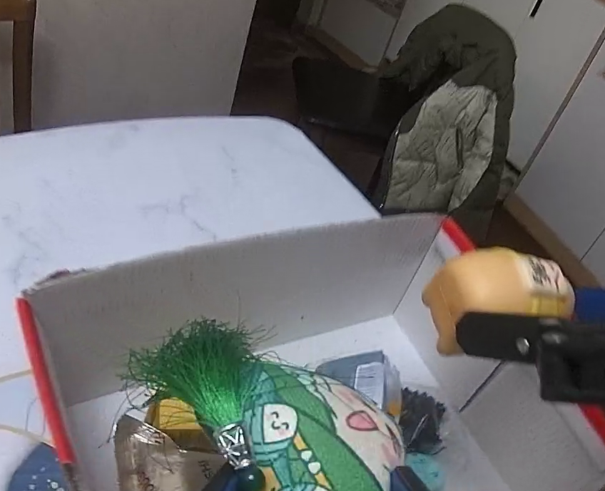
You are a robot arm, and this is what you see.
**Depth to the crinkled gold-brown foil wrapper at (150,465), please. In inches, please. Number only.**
9.9

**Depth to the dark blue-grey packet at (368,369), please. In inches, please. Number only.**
12.0

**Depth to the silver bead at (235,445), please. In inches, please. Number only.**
5.2

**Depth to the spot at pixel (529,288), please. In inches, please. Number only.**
8.4

